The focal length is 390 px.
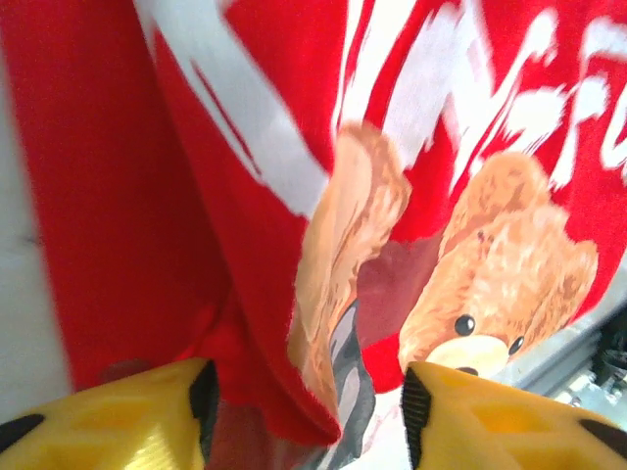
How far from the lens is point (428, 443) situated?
7.8cm

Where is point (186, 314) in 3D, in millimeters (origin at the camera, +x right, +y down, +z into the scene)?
(-32, 20, 101)

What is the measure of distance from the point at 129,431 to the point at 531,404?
70 millimetres

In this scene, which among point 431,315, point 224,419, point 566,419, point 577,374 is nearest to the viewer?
point 566,419

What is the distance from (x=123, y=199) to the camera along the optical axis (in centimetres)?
8.4

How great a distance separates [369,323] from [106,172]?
89 millimetres

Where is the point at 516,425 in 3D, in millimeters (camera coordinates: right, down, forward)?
(39, 35, 71)

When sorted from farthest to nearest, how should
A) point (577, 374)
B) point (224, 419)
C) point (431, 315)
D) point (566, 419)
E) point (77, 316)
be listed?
point (577, 374)
point (431, 315)
point (224, 419)
point (77, 316)
point (566, 419)

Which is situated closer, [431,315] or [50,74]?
[50,74]

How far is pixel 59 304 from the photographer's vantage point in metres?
0.085

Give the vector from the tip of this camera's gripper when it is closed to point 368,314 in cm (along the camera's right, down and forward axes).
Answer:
(1.9, -0.9, 3.2)

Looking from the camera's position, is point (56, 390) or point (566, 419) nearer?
point (566, 419)

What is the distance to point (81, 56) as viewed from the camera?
72 mm

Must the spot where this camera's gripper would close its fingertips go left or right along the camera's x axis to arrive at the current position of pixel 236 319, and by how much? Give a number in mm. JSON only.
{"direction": "left", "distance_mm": 20}

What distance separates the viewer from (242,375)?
0.359 feet

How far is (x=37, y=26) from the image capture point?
6.7 cm

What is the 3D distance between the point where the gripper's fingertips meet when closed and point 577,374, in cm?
32.8

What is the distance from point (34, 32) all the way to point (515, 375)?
0.934 feet

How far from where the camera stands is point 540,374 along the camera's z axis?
27.1cm

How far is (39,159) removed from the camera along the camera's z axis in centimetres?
7.4

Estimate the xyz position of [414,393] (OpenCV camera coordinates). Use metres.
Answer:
(0.025, 0.035, 0.088)

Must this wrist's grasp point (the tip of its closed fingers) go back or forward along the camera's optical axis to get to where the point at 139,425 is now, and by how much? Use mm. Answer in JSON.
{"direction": "back", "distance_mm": 31}

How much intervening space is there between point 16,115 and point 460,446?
3.84 inches

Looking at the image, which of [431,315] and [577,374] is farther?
[577,374]

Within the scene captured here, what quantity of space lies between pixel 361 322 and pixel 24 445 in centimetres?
9.1

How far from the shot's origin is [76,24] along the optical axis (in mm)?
70
